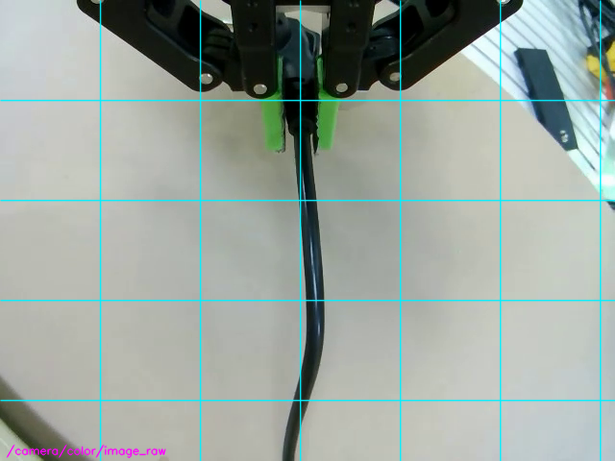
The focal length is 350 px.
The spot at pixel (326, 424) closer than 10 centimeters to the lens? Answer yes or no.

no

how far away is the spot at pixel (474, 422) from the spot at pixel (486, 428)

1.6 centimeters

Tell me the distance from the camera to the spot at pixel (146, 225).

18.9 centimeters

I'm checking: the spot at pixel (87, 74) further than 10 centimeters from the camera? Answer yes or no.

yes

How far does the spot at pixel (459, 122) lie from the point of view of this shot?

20.9 centimeters

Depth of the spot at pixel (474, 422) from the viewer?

20.0 centimeters

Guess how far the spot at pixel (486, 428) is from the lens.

20.0 centimeters

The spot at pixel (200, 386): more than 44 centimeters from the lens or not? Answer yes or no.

no

